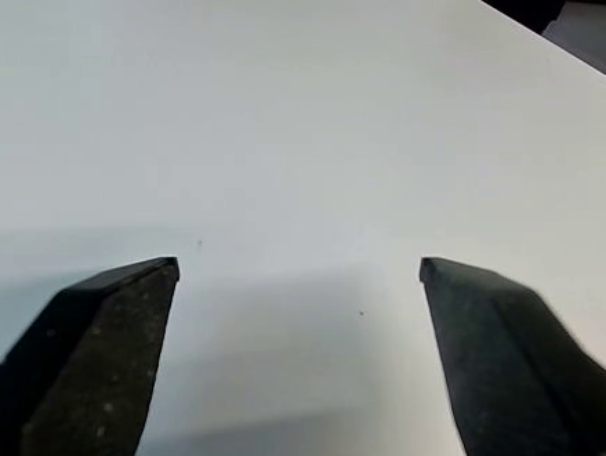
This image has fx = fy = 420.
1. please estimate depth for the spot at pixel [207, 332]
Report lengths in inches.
roughly 4.3in
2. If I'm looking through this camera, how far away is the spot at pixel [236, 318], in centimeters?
roughly 11.3cm
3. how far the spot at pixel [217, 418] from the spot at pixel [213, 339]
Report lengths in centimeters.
roughly 2.1cm
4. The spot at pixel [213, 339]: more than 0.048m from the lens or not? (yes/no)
yes
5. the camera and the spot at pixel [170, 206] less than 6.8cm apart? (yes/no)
no
